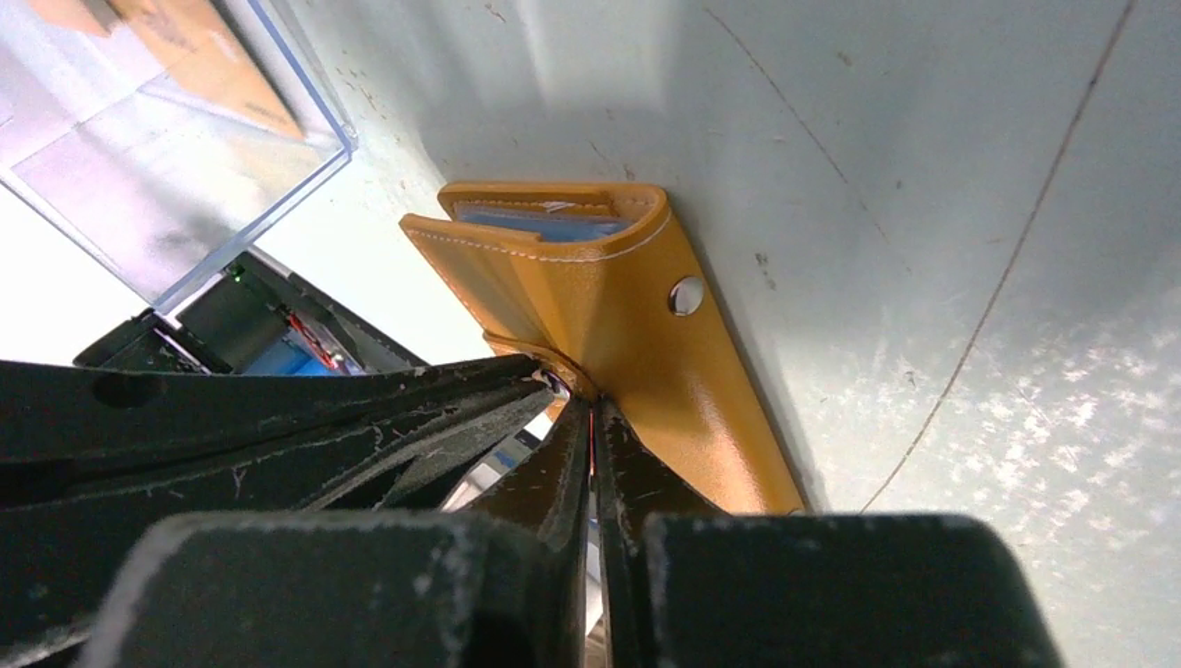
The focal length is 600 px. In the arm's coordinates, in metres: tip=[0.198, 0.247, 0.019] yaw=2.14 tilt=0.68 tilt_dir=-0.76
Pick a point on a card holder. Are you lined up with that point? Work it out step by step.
Card holder: at (567, 299)
Where the gripper would land, going straight down: (628, 364)
Offset right in the image ≈ -0.003 m
Offset up in the image ≈ 0.048 m
Image right, in the arm's axes = (cos(yaw), sin(yaw)) = (cos(2.14), sin(2.14)) = (-0.539, 0.842)
Image up, in the arm's axes = (-sin(yaw), cos(yaw)) = (-0.842, -0.539)
Move = offset right × image right + offset up × image up = -0.003 × (-0.539, 0.842) + 0.048 × (-0.842, -0.539) = (-0.039, -0.028) m
New position = tip + move = (0.198, 0.247) + (-0.039, -0.028) = (0.159, 0.219) m
Length of the move = √((-0.039)² + (-0.028)²) = 0.048 m
Lined up (within 0.02 m)? 0.048 ≥ 0.02, so no
